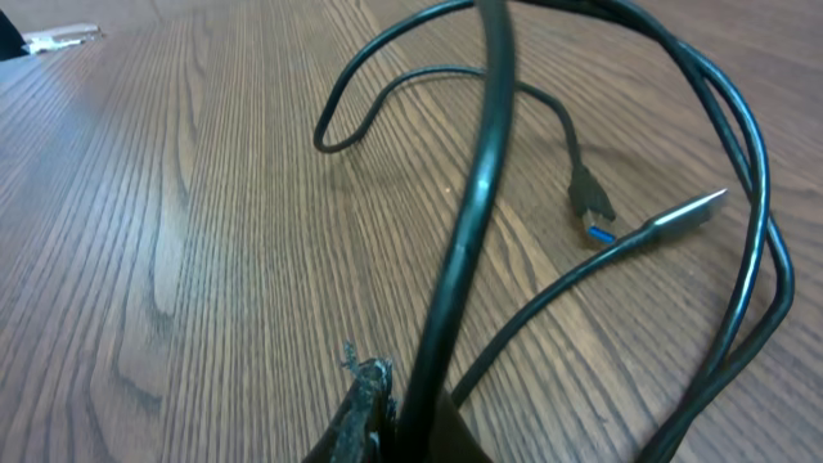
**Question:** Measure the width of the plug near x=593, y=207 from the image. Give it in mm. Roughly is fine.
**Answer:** 18mm wide.

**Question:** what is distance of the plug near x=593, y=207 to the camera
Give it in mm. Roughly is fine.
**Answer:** The camera is 185mm from the plug near x=593, y=207.

